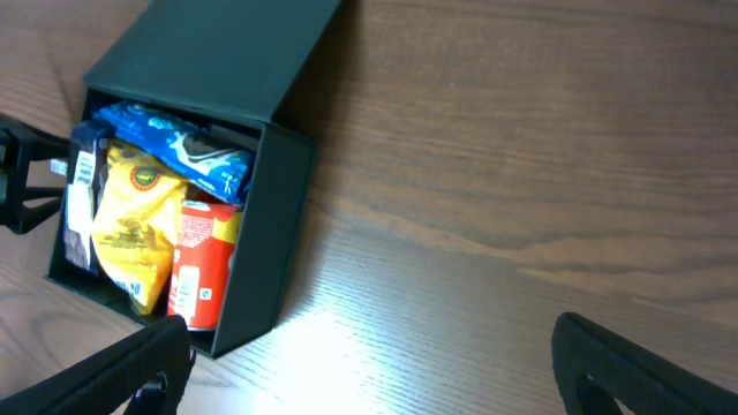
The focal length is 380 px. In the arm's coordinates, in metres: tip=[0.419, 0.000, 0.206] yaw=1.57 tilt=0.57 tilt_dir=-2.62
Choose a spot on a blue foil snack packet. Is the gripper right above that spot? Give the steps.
Blue foil snack packet: at (209, 160)
Spot straight below the gripper: (449, 265)
Gap right in the image: about -0.168 m
Gap up in the image: about 0.080 m
Image right, in the arm's axes = (cos(yaw), sin(yaw)) = (cos(1.57), sin(1.57)) = (0.001, 1.000)
Image up, in the arm's axes = (-sin(yaw), cos(yaw)) = (-1.000, 0.001)
Move = gap right * image right + gap up * image up = -0.168 * (0.001, 1.000) + 0.080 * (-1.000, 0.001) = (-0.080, -0.168) m
New position = tip + move = (0.419, 0.000) + (-0.080, -0.168) = (0.339, -0.168) m
Length of the move = sqrt((-0.080)^2 + (-0.168)^2) = 0.186 m
Lined up (within 0.02 m)? 0.186 >= 0.02, so no
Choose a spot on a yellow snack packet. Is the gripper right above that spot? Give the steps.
Yellow snack packet: at (136, 219)
Spot straight below the gripper: (449, 265)
Gap right in the image: about -0.254 m
Gap up in the image: about 0.036 m
Image right, in the arm's axes = (cos(yaw), sin(yaw)) = (cos(1.57), sin(1.57)) = (0.001, 1.000)
Image up, in the arm's axes = (-sin(yaw), cos(yaw)) = (-1.000, 0.001)
Move = gap right * image right + gap up * image up = -0.254 * (0.001, 1.000) + 0.036 * (-1.000, 0.001) = (-0.036, -0.254) m
New position = tip + move = (0.419, 0.000) + (-0.036, -0.254) = (0.383, -0.254) m
Length of the move = sqrt((-0.036)^2 + (-0.254)^2) = 0.257 m
Lined up (within 0.02 m)? 0.257 >= 0.02, so no
